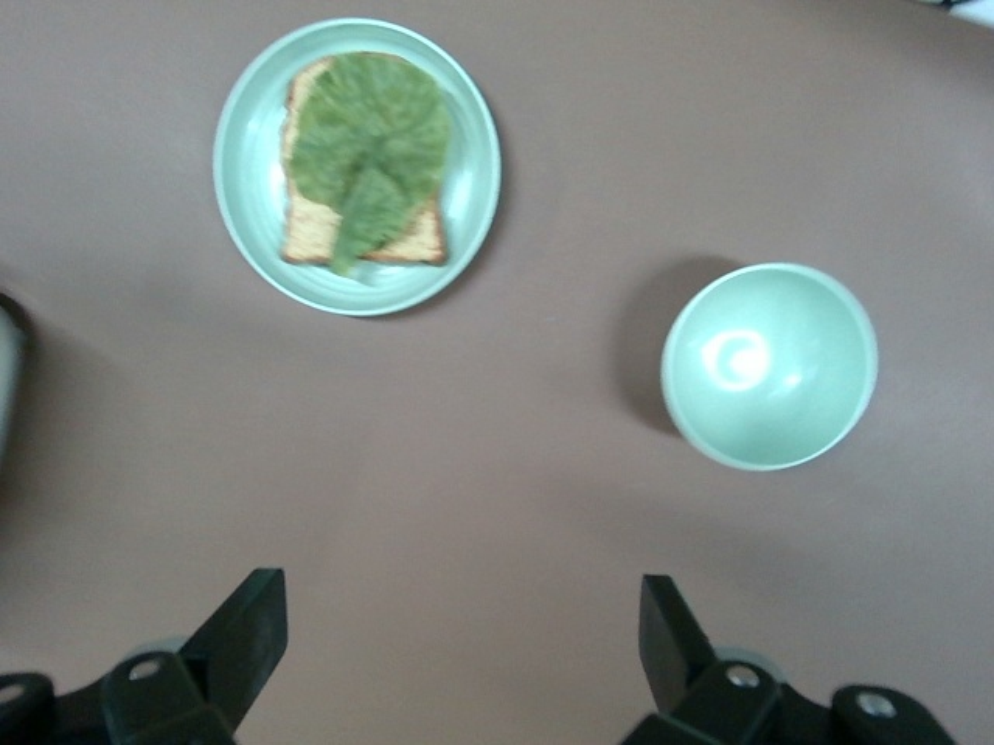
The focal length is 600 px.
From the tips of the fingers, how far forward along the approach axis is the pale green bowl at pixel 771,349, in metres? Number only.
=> 0.270
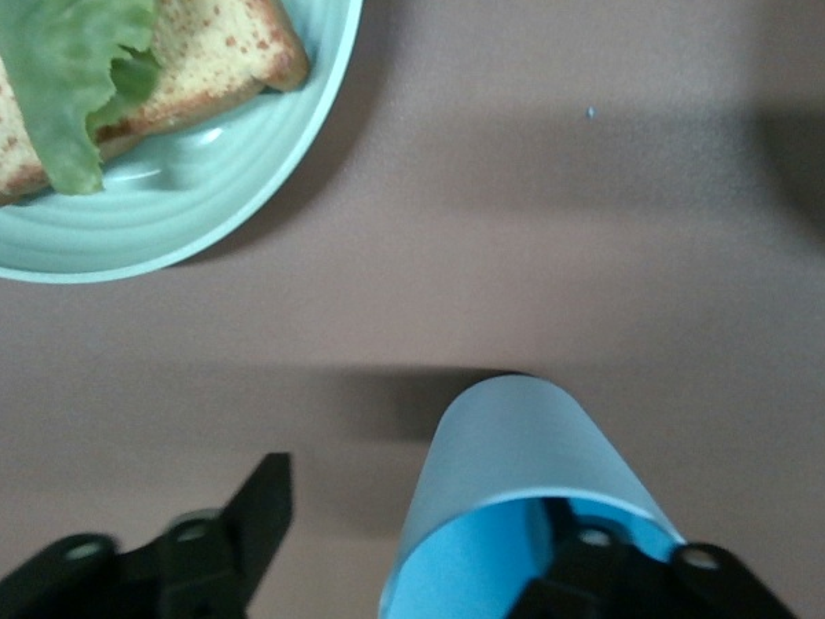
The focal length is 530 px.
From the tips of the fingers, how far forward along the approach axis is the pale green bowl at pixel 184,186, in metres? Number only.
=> 0.019
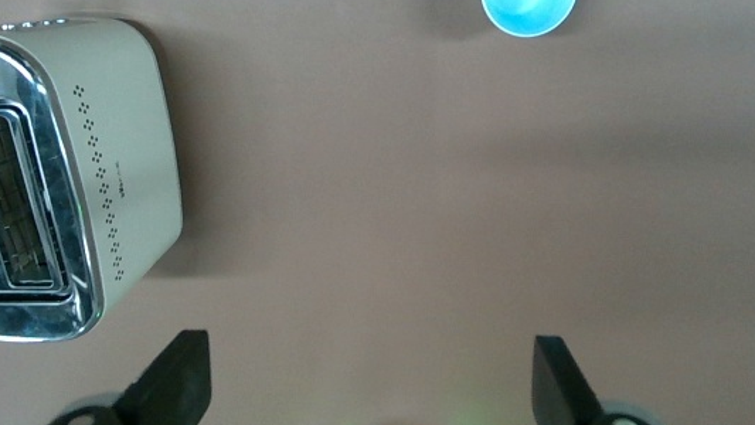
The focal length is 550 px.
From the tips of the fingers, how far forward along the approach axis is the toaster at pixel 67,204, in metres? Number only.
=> 0.247
